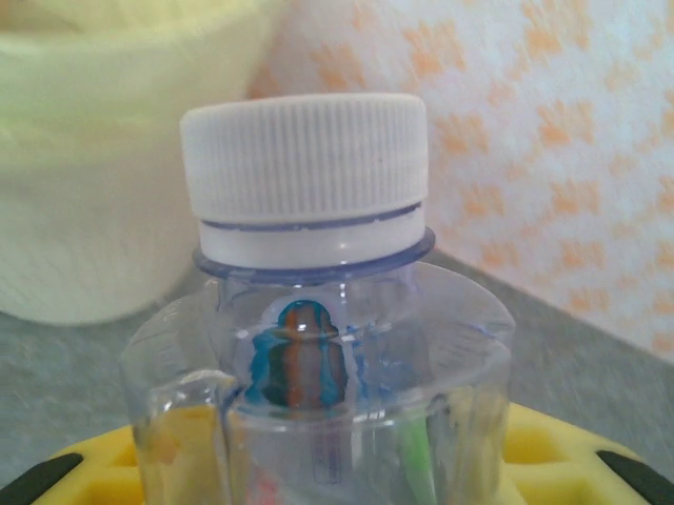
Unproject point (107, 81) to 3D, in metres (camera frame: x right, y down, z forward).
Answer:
(-0.078, -0.060, 0.144)

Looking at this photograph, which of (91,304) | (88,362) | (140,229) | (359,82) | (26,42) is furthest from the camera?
(359,82)

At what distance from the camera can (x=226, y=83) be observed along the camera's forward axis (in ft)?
0.661

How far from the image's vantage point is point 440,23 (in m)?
0.349

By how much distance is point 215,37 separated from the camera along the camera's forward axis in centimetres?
16.6

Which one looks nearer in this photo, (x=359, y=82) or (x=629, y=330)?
(x=359, y=82)

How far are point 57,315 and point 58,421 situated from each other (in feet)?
0.277

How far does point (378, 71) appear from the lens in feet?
1.305

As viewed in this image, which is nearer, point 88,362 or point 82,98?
point 82,98

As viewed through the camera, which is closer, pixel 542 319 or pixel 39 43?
pixel 39 43

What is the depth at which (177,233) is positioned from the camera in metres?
0.308

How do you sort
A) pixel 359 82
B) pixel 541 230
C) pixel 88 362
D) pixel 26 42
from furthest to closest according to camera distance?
pixel 541 230
pixel 359 82
pixel 88 362
pixel 26 42

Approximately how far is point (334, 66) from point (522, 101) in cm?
18.1

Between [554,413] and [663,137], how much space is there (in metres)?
0.323

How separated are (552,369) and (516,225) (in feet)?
0.634

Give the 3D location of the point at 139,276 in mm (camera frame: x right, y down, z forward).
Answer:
(-151, 18, 325)

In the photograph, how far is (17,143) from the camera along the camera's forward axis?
0.155 meters

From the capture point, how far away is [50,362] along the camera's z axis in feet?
1.130

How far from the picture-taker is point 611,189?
1.380 feet

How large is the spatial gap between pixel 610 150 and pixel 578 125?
1.66 inches

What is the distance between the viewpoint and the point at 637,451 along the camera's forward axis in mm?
506

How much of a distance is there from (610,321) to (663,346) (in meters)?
0.091

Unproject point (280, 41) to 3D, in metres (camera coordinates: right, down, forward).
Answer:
(-0.050, -0.208, 0.403)
